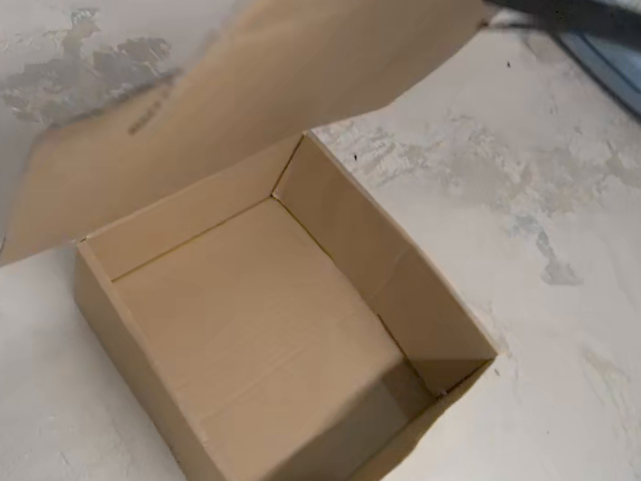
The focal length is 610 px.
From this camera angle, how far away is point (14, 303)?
0.932ft

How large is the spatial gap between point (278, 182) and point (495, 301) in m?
0.159

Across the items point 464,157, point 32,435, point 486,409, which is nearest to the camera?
point 32,435

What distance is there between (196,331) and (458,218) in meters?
0.213

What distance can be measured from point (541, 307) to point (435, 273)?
5.14 inches

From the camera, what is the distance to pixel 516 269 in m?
0.442

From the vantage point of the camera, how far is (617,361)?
434 mm

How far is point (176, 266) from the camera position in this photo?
335 mm

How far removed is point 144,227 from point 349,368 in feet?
0.444

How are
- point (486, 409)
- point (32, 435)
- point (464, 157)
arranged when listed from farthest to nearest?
point (464, 157)
point (486, 409)
point (32, 435)

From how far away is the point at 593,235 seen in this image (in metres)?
0.494

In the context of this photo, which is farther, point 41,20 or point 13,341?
point 41,20

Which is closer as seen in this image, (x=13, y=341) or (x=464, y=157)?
(x=13, y=341)

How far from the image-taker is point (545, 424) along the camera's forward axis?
0.382 meters

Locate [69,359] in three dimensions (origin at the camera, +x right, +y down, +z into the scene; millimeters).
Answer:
(-126, 55, 282)

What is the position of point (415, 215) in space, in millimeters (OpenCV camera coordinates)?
(58, -16, 433)

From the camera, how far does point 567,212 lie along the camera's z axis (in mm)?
497

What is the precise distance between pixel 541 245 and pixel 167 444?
303 mm

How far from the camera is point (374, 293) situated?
0.368m

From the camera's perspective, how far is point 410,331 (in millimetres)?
356

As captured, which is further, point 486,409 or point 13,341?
point 486,409

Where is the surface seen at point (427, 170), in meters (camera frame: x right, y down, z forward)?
(0.071, -0.046, 0.462)

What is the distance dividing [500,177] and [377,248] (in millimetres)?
173
